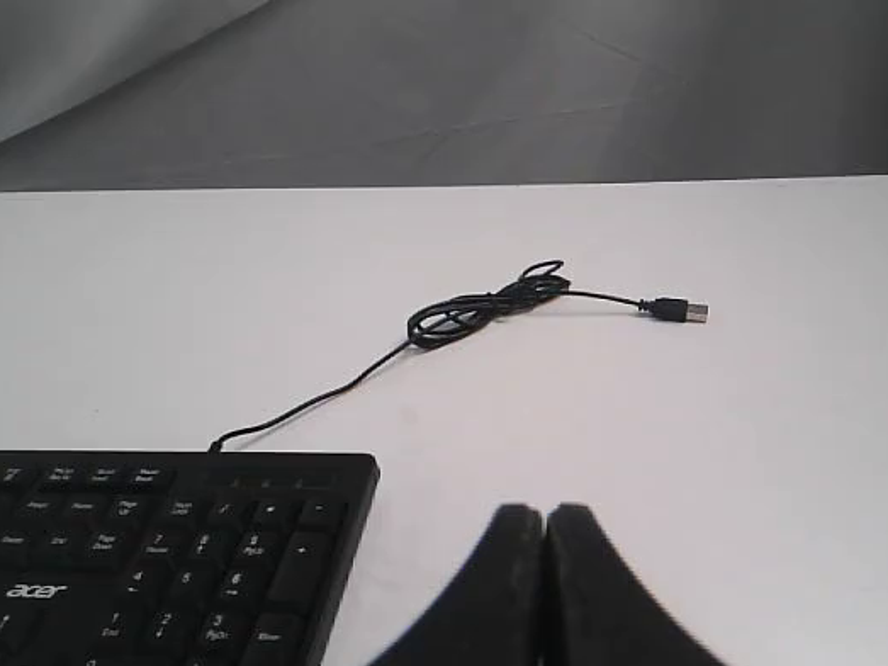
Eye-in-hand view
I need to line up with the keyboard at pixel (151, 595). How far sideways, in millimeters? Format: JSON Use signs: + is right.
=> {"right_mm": -140}
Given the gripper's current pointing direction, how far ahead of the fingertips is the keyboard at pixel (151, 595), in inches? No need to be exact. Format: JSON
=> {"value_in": 6}
